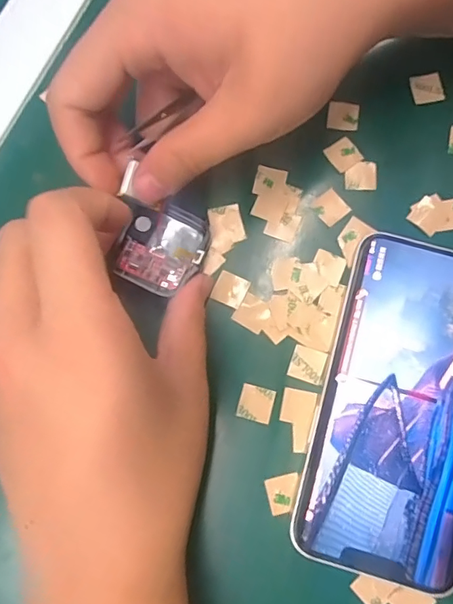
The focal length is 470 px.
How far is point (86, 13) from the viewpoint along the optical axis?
26.0 cm

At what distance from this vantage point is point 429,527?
0.639ft

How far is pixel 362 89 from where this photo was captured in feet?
0.804

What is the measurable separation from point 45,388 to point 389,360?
0.143 m

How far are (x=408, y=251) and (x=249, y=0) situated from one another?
0.125 m

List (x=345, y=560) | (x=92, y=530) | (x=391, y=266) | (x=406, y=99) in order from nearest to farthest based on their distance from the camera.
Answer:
(x=92, y=530) < (x=345, y=560) < (x=391, y=266) < (x=406, y=99)

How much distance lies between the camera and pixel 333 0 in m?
0.166

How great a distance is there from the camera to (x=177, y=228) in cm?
22.5

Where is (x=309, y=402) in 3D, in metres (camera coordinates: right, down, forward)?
(0.038, 0.046, 0.214)

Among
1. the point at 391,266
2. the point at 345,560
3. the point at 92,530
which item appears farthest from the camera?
the point at 391,266

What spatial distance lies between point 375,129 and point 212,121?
10.6 centimetres

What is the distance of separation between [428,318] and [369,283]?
0.031m

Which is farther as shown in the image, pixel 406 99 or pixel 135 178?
pixel 406 99

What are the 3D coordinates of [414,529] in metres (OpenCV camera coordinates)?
(0.077, 0.094, 0.195)

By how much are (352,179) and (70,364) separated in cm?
16.4

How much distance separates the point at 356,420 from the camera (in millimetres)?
204

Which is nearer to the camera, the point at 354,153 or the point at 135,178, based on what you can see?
the point at 135,178

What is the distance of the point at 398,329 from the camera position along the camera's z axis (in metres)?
0.214

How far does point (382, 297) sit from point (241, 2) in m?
0.132

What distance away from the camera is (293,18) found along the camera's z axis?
16.6cm

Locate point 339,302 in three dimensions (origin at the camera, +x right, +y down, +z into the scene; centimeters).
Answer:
(5.3, 0.0, 22.3)

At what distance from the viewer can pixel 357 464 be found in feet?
0.658

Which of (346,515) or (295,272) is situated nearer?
(346,515)
